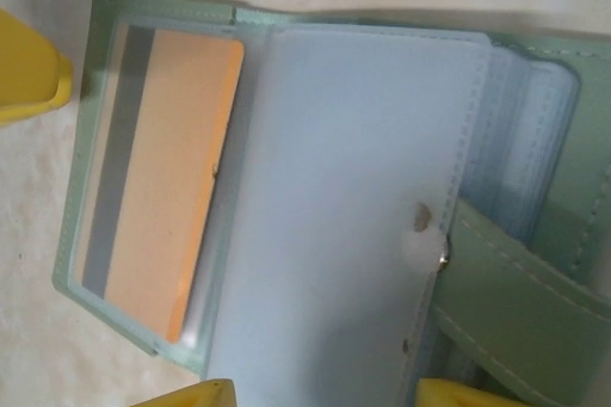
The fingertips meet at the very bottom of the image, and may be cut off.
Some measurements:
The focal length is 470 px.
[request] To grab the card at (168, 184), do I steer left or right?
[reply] Confirmed: left.
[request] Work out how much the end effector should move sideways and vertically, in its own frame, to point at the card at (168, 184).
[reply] Shift 46 mm to the left and 23 mm up.
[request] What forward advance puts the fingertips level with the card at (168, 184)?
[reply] 61 mm in the pointing direction.
